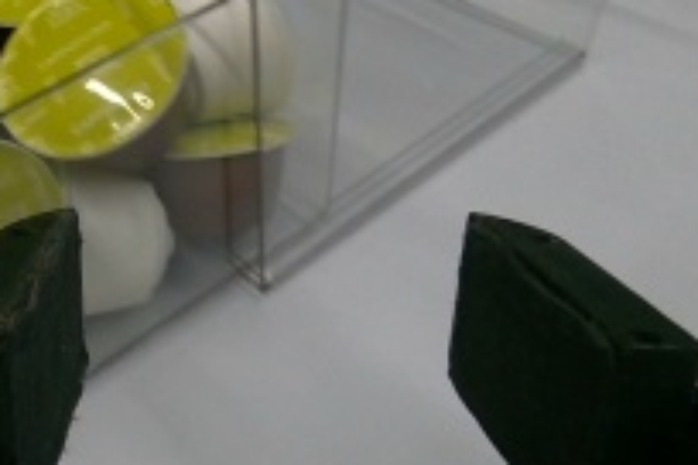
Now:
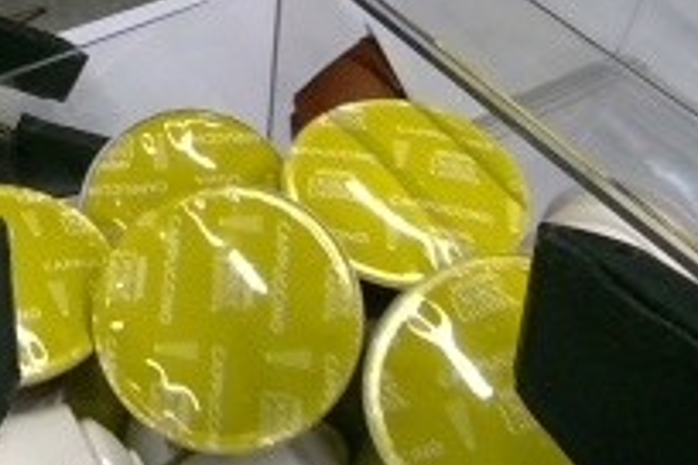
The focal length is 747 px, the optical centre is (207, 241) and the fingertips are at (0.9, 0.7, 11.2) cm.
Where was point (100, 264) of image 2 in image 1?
out of view
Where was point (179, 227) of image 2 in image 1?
out of view
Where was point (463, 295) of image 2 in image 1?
[54, 13]
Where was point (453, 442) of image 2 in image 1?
[50, 104]
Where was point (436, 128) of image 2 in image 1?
out of view
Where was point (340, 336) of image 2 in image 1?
out of view
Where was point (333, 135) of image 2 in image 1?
out of view
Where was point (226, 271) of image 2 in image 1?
out of view
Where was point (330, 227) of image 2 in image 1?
out of view
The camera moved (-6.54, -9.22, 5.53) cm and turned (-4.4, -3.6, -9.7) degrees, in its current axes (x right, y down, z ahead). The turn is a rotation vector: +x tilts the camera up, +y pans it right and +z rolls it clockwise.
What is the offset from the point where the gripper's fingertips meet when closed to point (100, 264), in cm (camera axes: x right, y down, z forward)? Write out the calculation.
Match in image 1: out of view, so can't triangulate
Estimated depth ≈ 16.5 cm
Right of the camera = (x − centre x) × depth ÷ focal length = (100 − 207) × 16.5 ÷ 747 = -2.4 cm
Down from the camera = (y − centre y) × depth ÷ focal length = (264 − 241) × 16.5 ÷ 747 = 0.5 cm
Offset = (right, down, depth) − fingertips = (-2.4, 0.5, 16.5) − (0.9, 0.7, 11.2) = (-3.3, -0.2, 5.3) cm
Between the fingers? no
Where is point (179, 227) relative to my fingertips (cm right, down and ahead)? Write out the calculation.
Match in image 1: out of view, so can't triangulate
Estimated depth ≈ 15.1 cm
Right of the camera = (x − centre x) × depth ÷ focal length = (179 − 207) × 15.1 ÷ 747 = -0.6 cm
Down from the camera = (y − centre y) × depth ÷ focal length = (227 − 241) × 15.1 ÷ 747 = -0.3 cm
Offset = (right, down, depth) − fingertips = (-0.6, -0.3, 15.1) − (0.9, 0.7, 11.2) = (-1.5, -1.0, 3.9) cm
Between the fingers? no
